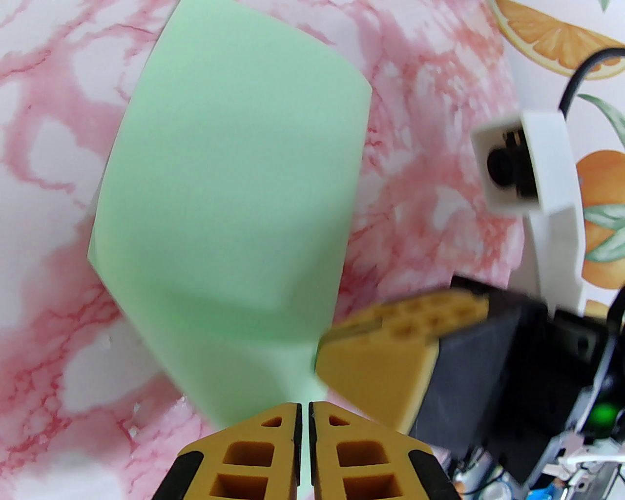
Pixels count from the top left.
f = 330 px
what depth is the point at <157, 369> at Somewhere near 93 millimetres.
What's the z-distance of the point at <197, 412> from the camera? The camera is 102 millimetres from the point at <197, 412>.
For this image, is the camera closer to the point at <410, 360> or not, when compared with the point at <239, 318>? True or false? True.
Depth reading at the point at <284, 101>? Roughly 118 millimetres from the viewpoint.
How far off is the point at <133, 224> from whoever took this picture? That's 85 millimetres.
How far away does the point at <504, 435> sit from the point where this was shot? Estimated at 95 millimetres.
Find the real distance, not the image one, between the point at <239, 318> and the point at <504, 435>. I'd say 114 millimetres.
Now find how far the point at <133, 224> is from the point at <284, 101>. It's about 73 millimetres.
